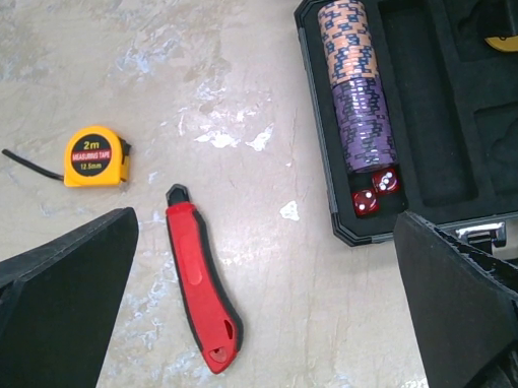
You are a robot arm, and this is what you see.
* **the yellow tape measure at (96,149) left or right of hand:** left
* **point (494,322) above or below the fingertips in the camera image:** below
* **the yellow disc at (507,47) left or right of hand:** right
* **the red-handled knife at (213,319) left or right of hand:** left
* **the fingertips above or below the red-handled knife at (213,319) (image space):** above
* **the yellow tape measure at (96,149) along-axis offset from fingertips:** 0.185 m
